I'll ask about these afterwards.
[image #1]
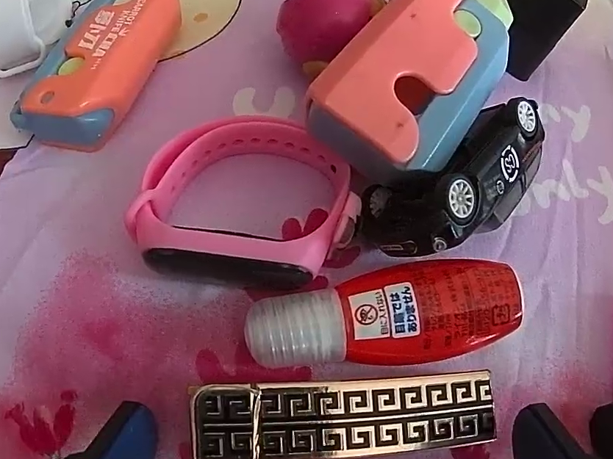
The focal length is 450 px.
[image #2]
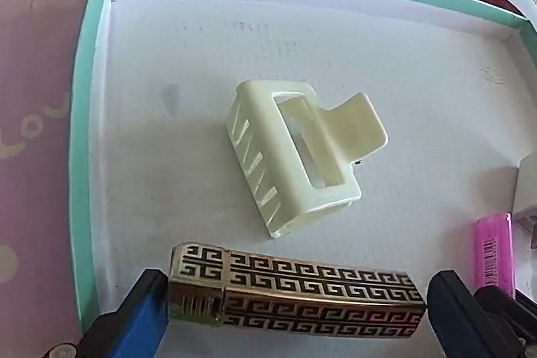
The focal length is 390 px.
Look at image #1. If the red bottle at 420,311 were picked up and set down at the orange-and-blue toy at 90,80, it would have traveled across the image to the left.
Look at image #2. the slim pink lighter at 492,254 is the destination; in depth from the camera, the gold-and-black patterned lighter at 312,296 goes farther
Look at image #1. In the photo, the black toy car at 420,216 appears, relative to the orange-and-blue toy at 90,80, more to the right.
